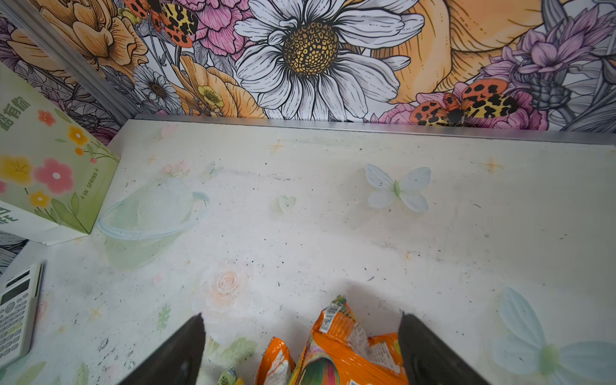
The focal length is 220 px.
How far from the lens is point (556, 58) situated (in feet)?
0.934

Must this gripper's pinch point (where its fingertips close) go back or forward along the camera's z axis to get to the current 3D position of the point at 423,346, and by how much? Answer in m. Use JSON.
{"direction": "back", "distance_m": 0.020}

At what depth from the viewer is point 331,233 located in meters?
0.344

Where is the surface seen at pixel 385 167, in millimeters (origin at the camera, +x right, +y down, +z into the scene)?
(146, -59, 378)

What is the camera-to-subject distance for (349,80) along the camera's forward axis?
0.391 meters

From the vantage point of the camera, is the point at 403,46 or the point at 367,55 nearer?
the point at 403,46

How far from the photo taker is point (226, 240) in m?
0.381

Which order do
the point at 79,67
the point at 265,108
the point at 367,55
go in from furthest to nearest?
the point at 79,67, the point at 265,108, the point at 367,55

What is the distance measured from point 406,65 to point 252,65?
0.283 metres

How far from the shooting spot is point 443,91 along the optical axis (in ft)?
1.179

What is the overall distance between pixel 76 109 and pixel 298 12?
66.0 cm

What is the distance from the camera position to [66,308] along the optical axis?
393 mm

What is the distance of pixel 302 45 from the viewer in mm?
364

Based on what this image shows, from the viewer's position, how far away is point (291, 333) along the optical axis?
0.293m

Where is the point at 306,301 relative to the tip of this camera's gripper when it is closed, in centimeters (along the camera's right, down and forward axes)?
(0.7, 7.9, 21.2)

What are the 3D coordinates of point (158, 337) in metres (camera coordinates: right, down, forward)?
(-0.220, 0.191, 0.330)

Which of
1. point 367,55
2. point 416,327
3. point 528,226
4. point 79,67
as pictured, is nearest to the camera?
point 416,327

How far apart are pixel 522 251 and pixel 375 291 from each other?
0.634ft

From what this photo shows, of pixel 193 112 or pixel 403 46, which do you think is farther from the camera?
pixel 193 112

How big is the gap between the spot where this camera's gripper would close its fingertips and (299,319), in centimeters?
22.6

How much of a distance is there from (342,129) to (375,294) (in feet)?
1.011

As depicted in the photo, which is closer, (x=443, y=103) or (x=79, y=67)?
(x=443, y=103)

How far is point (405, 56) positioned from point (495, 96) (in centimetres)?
15.9

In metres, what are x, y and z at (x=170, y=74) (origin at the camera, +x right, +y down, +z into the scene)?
(-0.315, -0.290, 0.517)

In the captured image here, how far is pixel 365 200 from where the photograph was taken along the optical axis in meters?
0.358

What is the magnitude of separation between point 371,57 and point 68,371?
26.38 inches

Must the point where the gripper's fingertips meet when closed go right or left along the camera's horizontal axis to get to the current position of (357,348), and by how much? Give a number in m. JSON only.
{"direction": "right", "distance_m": 0.056}
